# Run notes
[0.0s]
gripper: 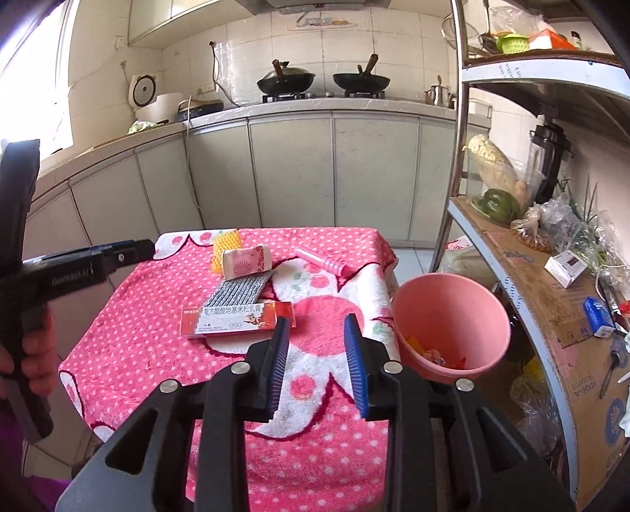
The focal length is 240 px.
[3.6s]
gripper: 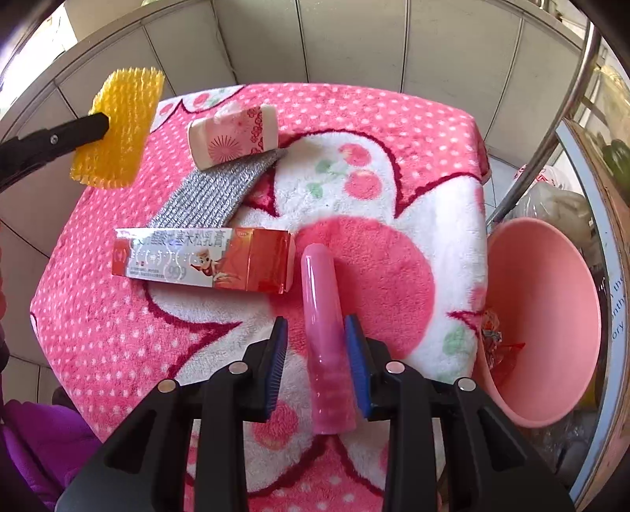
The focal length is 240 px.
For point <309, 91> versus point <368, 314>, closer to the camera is point <368, 314>.
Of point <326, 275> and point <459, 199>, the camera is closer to point <326, 275>.
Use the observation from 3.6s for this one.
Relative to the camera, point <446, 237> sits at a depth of 153 mm.
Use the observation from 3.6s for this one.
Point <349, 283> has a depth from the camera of 153 mm.
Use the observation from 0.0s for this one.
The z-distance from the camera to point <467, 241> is 945 mm.
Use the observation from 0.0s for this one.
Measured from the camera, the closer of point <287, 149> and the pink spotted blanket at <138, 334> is the pink spotted blanket at <138, 334>.
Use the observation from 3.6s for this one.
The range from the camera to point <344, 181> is 191 mm.
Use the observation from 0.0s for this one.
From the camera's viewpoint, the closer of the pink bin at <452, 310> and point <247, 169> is the pink bin at <452, 310>.
